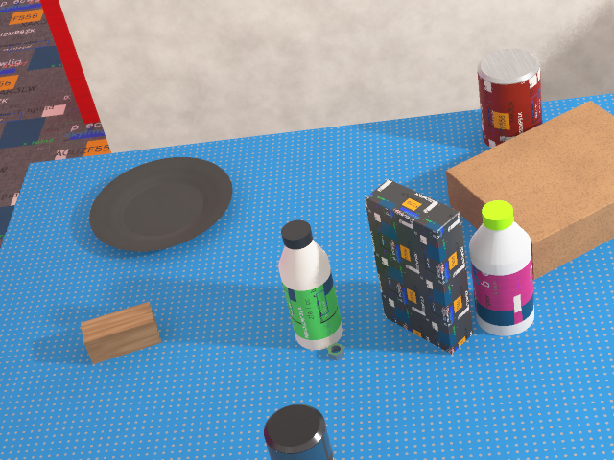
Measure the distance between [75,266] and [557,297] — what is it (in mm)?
573

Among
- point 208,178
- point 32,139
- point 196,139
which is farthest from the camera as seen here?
point 32,139

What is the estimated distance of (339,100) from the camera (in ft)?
6.26

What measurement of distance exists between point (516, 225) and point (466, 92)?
0.80 metres

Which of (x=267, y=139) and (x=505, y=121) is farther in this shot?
(x=267, y=139)

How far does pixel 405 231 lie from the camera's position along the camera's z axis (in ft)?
3.61

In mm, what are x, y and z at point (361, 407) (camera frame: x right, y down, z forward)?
(54, 178, 1139)

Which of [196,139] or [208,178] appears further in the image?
[196,139]

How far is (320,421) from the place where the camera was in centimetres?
96.2

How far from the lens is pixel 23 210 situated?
4.870 ft

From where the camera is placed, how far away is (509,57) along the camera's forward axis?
1.37 m

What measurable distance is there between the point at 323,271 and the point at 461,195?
24.0 cm

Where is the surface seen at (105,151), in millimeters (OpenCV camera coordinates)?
(-484, -187, 2731)

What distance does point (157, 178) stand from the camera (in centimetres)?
147.5

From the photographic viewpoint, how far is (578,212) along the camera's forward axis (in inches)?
48.21

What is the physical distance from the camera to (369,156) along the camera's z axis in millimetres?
1449

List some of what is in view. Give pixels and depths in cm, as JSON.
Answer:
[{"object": "bottle", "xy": [502, 272], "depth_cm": 112.1}, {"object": "nut", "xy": [336, 355], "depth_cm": 118.7}]

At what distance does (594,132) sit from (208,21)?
2.389ft
